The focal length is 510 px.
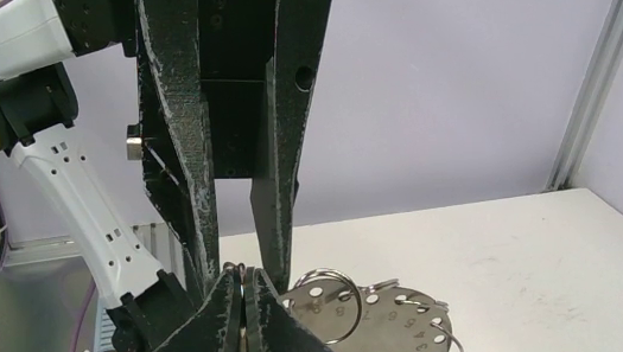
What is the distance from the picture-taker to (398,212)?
0.977 m

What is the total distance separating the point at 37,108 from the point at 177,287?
240mm

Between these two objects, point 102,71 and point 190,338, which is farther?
point 102,71

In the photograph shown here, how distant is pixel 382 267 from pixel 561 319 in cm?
24.4

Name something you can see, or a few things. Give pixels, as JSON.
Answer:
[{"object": "numbered metal plate", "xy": [393, 325]}]

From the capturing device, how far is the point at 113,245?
20.70 inches

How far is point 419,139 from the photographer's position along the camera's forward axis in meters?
0.903

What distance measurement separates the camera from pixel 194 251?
19.0cm

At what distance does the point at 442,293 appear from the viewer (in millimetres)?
745

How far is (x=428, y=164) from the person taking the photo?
3.071 ft

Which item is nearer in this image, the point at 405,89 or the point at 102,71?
the point at 102,71

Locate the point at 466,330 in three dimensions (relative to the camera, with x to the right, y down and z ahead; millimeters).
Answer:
(202, 204, 686)

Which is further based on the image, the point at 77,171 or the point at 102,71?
the point at 102,71

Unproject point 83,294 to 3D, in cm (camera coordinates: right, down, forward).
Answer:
(-33.7, 17.5, 71.2)

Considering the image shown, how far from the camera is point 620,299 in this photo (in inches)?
29.42

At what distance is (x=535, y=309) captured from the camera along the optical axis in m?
0.722

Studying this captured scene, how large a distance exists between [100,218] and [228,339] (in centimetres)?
48.0

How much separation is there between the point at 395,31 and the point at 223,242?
1.379ft
